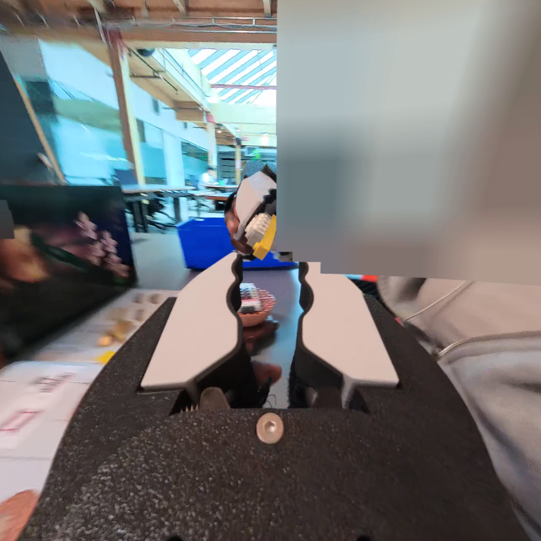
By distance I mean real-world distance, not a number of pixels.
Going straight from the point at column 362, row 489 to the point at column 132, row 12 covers 555 cm.
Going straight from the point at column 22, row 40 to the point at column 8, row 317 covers 596 cm.
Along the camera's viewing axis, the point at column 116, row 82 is 371 cm out.
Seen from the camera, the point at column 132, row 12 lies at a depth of 339 cm.
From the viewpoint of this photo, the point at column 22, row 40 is 347 cm away.
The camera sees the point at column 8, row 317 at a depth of 25 cm.
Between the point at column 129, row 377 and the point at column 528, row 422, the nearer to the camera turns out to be the point at column 129, row 377.
